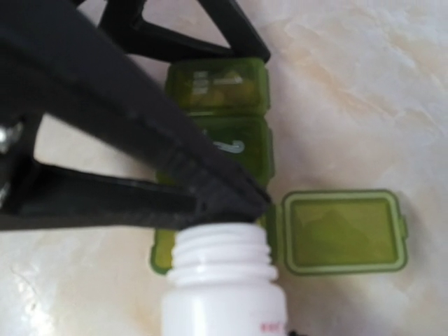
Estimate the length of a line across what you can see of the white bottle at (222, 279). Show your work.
Real size ≈ 2.7 cm
Edges: (169, 279), (274, 279)
Size in the image = 274 - 169 = 105 px
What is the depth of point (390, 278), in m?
0.121
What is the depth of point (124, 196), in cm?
9.0
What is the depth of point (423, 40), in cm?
17.0
